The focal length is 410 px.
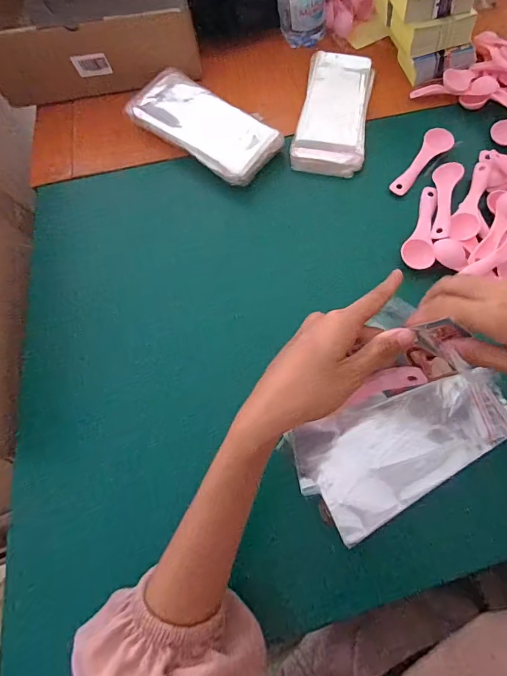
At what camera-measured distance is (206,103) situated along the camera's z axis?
1.540ft

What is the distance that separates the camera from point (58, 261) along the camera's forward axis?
1.602ft

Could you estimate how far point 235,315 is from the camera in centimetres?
48.7

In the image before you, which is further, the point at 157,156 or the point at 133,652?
the point at 157,156

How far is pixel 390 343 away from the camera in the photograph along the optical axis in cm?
27.5

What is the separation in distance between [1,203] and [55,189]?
8.3 cm

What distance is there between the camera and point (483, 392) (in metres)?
0.372

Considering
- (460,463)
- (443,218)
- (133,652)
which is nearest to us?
(133,652)

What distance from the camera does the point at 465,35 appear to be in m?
0.431

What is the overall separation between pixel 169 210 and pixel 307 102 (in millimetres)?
224

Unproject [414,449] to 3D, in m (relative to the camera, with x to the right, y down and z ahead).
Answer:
(0.145, 0.092, 0.377)

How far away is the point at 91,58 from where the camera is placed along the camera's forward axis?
0.490 metres

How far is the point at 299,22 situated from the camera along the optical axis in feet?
1.559

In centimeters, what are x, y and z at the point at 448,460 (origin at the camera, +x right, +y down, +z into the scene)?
(17.1, 10.0, 36.7)

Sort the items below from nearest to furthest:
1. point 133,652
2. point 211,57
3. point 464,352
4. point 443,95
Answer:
point 464,352 → point 133,652 → point 443,95 → point 211,57

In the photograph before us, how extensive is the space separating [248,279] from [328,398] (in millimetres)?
242

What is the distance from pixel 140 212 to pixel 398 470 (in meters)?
0.391

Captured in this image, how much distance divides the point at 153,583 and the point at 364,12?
0.689 metres

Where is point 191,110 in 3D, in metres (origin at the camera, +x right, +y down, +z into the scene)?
(-0.076, -0.276, 0.468)

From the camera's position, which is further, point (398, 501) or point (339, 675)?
point (339, 675)

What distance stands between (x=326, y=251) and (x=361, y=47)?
1.083ft

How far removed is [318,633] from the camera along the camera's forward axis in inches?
17.51
